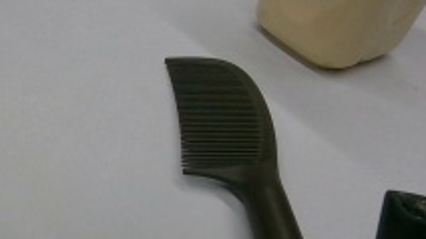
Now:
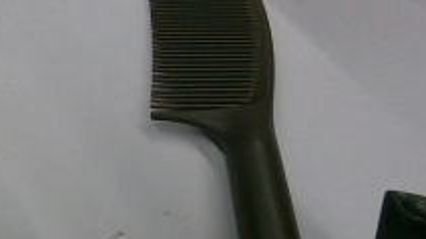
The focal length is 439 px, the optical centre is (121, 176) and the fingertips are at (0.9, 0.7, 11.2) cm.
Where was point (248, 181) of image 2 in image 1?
[264, 216]
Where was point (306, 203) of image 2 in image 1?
[312, 238]
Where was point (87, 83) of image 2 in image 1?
[129, 150]
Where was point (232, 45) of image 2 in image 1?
[240, 122]
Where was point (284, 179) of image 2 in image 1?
[292, 215]
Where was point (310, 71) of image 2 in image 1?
[304, 143]
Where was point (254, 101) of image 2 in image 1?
[262, 161]
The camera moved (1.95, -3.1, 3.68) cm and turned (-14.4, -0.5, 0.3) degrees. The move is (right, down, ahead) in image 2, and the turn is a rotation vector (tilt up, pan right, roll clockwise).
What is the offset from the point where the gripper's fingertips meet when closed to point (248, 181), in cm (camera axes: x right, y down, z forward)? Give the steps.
In image 1: (264, 216)
Lens distortion: small
With the camera's turn undone = (264, 216) rotated by (14.4, 0.5, -0.3) degrees = (270, 104)
Shift in y = 104 - 181 = -77 px
Pixels from centre = 104 - 176 = -72 px
Depth = (focal length · move down - pixels from centre · move ahead) / shift = (439 · (-3.1) - (-72) · 3.68) / (-77) = (-1360.9 - (-264.96)) / (-77) = -1095.94 / (-77) = 14.2 cm
Right of the camera = (x - centre x) · depth / focal length = (248 - 121) · 14.2 / 439 = 4.1 cm
Down from the camera = (y - centre y) · depth / focal length = (181 - 176) · 14.2 / 439 = 0.2 cm
From the fingertips = (right, down, depth) - fingertips = (4.1, 0.2, 14.2) - (0.9, 0.7, 11.2) = (3.2, -0.5, 3.0) cm
Between the fingers? no
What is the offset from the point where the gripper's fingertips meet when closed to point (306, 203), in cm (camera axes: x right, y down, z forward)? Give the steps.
In image 1: (312, 238)
Lens distortion: small
With the camera's turn undone = (312, 238) rotated by (14.4, 0.5, -0.3) degrees = (316, 126)
Shift in y = 126 - 203 = -77 px
Pixels from centre = 126 - 176 = -50 px
Depth = (focal length · move down - pixels from centre · move ahead) / shift = (439 · (-3.1) - (-50) · 3.68) / (-77) = (-1360.9 - (-184)) / (-77) = -1176.9 / (-77) = 15.3 cm
Right of the camera = (x - centre x) · depth / focal length = (306 - 121) · 15.3 / 439 = 6.4 cm
Down from the camera = (y - centre y) · depth / focal length = (203 - 176) · 15.3 / 439 = 0.9 cm
From the fingertips = (right, down, depth) - fingertips = (6.4, 0.9, 15.3) - (0.9, 0.7, 11.2) = (5.5, 0.2, 4.1) cm
Between the fingers? no
